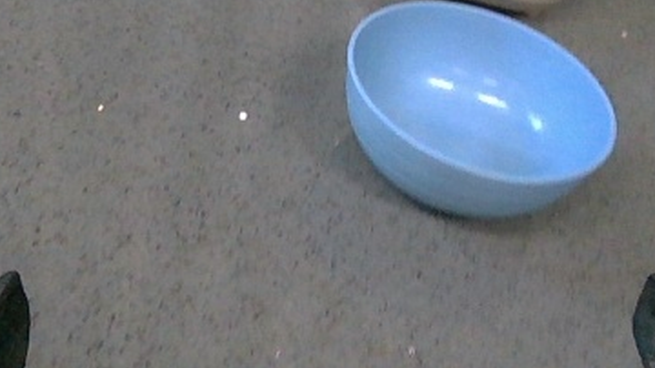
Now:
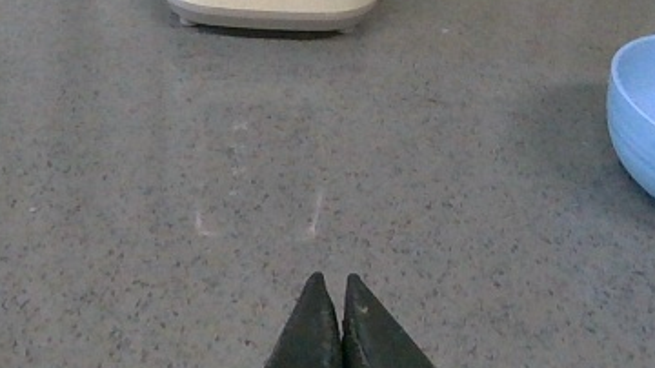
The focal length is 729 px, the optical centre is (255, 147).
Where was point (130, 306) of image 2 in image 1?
[323, 221]
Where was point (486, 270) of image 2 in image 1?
[632, 269]
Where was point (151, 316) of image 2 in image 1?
[341, 233]
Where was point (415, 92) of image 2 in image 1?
hidden
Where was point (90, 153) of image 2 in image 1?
[292, 77]
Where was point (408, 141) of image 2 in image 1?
hidden
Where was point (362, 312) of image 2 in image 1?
on the gripper
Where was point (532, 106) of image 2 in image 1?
out of view
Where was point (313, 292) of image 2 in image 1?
on the gripper
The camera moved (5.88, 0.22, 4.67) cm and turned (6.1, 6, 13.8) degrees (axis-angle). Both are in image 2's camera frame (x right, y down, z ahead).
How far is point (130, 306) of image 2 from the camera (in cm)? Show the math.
In image 1: (323, 221)
Lens distortion: small
Corrected for the turn = (323, 221) rotated by (-6.1, -6, -13.8) degrees = (273, 290)
Parallax in x = 273 - 130 = 143 px
Pixels from centre = 273 - 255 = 18 px
Depth = (focal length * move right - pixels from centre * move ahead) / parallax = (729 * 5.88 - 18 * 4.67) / 143 = (4286.52 - 84.06) / 143 = 4202.46 / 143 = 29.4 cm
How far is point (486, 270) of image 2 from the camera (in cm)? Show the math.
In image 1: (632, 269)
Lens distortion: small
Corrected for the turn = (632, 269) rotated by (-6.1, -6, -13.8) degrees = (572, 259)
Parallax in x = 572 - 486 = 86 px
Pixels from centre = 572 - 255 = 317 px
Depth = (focal length * move right - pixels from centre * move ahead) / parallax = (729 * 5.88 - 317 * 4.67) / 86 = (4286.52 - 1480.39) / 86 = 2806.13 / 86 = 32.6 cm
